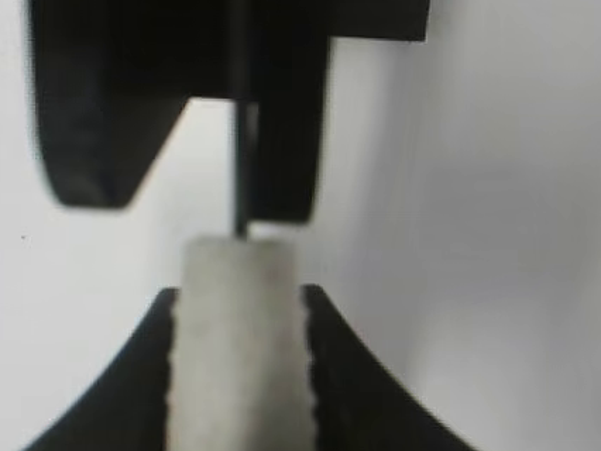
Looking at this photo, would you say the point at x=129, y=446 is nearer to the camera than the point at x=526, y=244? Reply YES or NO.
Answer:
YES
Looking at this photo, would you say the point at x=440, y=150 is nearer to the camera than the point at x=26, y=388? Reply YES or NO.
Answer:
YES
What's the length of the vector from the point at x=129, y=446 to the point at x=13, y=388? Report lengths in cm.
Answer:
14.5 centimetres
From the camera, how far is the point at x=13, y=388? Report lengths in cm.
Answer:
20.1 centimetres
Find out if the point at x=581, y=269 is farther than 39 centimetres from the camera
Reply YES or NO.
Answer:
NO
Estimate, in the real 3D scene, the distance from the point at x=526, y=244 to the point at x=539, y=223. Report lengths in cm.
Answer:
0.6 centimetres
